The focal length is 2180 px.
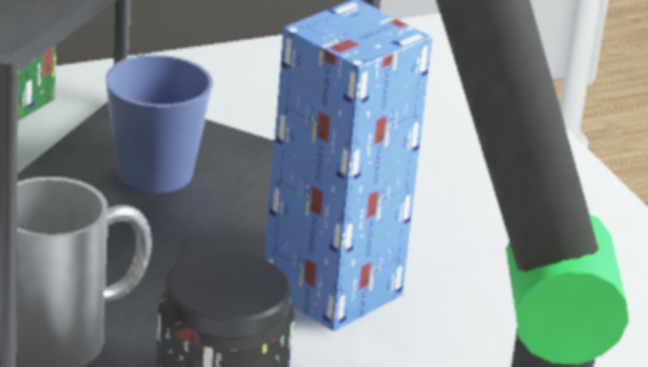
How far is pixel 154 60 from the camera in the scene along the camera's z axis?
1587 millimetres

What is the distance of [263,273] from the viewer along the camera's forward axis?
1.334 meters

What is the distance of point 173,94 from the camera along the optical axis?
1596 millimetres

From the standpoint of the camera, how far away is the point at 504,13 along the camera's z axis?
1194 mm

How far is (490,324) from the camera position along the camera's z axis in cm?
148.8

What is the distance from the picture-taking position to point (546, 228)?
126.4 cm
